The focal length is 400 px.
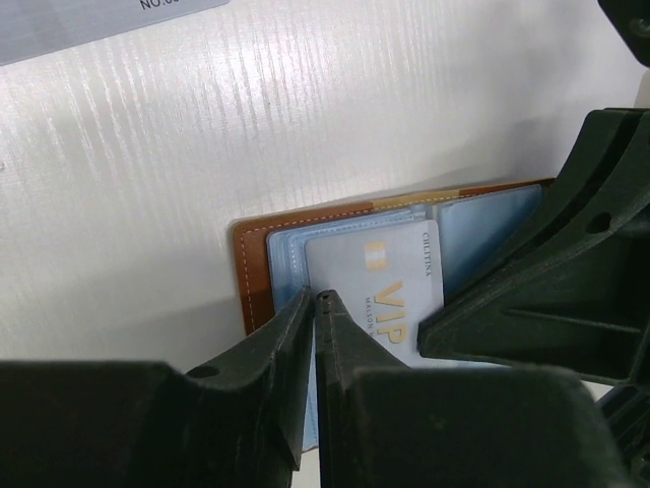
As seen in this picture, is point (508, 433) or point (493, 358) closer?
point (508, 433)

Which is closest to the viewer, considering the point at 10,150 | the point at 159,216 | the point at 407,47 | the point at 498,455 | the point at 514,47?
the point at 498,455

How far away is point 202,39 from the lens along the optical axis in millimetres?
124

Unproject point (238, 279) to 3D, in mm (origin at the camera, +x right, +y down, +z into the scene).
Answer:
(-33, 11, 146)

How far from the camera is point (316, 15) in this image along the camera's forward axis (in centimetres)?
14.0

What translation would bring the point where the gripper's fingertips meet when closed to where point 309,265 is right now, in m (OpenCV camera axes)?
(-0.001, -0.012, 0.002)

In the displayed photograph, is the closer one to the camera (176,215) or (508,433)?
(508,433)

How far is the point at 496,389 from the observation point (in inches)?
1.28

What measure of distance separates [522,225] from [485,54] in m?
0.082

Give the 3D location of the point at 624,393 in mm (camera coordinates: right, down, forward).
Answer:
(252, 123, 335)

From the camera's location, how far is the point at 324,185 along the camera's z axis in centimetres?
15.7

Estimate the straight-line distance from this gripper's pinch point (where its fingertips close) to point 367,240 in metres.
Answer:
0.032

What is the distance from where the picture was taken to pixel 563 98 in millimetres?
217

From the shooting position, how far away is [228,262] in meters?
0.144

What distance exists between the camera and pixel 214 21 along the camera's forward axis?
0.409 ft

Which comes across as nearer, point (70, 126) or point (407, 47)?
point (70, 126)

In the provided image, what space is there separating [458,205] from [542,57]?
0.327ft

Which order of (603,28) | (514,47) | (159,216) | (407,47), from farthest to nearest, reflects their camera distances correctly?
(603,28)
(514,47)
(407,47)
(159,216)

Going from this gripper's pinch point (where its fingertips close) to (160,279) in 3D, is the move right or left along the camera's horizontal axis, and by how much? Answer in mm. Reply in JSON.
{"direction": "left", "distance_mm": 50}

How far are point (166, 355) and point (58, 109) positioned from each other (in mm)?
84

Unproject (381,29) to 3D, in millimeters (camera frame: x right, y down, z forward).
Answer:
(21, -85, 154)

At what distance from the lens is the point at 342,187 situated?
0.161m

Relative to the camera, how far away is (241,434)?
5.4 centimetres

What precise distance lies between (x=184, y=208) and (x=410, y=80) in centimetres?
10.6

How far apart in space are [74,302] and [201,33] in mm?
93

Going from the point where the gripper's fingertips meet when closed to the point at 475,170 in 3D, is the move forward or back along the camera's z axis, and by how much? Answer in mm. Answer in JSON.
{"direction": "forward", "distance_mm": 47}
